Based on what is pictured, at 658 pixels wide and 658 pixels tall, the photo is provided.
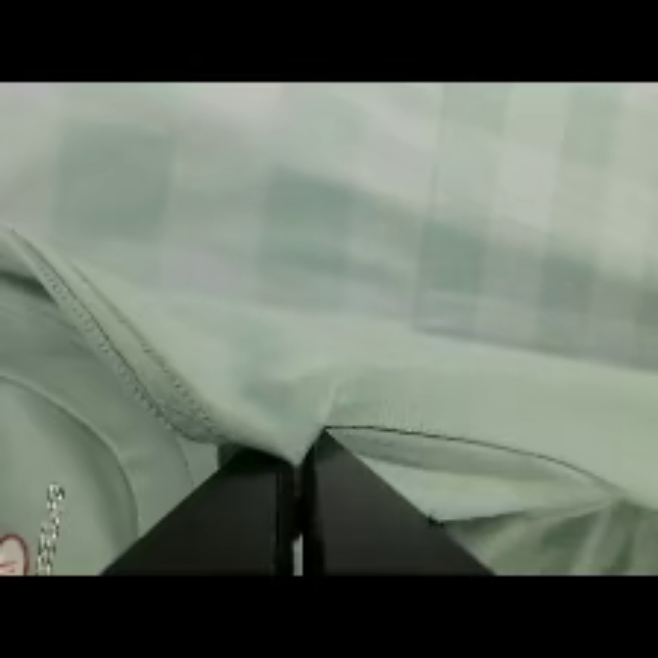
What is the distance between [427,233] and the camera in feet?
1.04

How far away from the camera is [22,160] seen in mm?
231

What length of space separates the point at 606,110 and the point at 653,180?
0.05 meters

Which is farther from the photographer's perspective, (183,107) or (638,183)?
(638,183)

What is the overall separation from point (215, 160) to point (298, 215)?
0.04 m

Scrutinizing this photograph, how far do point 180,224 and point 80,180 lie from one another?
3.8 cm

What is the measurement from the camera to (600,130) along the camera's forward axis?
36.3cm

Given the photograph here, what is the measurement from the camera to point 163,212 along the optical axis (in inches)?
10.07

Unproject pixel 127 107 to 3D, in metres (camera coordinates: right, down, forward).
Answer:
(-0.062, -0.081, 0.246)

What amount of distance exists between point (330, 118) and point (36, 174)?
0.386ft

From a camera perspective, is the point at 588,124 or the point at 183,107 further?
the point at 588,124

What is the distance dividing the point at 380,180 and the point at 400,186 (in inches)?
0.45

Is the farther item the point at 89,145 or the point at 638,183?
the point at 638,183

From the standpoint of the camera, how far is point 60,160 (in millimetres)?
237

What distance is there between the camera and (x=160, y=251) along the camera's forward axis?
25.6cm

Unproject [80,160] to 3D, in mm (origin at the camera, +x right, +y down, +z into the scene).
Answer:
(-77, -61, 240)

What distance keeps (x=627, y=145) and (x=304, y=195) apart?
19.8 centimetres

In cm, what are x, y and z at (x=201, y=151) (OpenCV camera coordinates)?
(-3.9, -7.0, 26.1)

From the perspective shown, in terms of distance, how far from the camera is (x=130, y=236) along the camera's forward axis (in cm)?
25.1

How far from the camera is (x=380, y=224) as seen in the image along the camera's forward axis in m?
0.30

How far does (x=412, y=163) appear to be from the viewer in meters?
0.31
